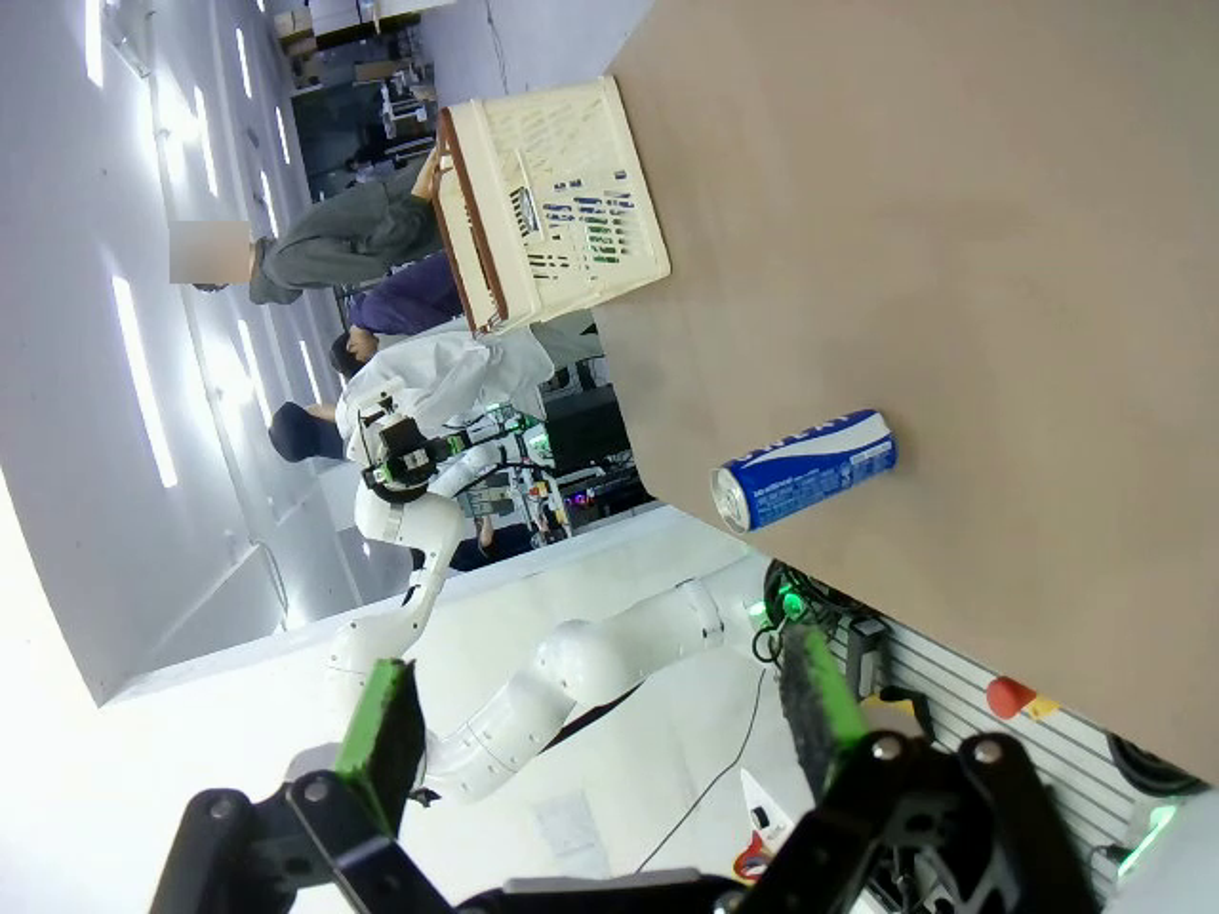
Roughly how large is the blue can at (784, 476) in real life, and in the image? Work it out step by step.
True span ≈ 14.0 cm
Edges: (717, 507), (889, 430)
Span in the image = sqrt((889 - 717)^2 + (507 - 430)^2) = 188 px
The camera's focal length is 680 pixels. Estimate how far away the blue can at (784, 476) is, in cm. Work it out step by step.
Distance from the camera = focal length * true span / span in the image = 680 * 14.0 / 188 = 50.6 cm
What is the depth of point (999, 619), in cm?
41.1
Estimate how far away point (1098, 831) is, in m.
0.474
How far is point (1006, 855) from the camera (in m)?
0.072
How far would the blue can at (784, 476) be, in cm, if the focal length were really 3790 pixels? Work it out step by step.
Distance from the camera = focal length * true span / span in the image = 3790 * 14.0 / 188 = 282.2 cm
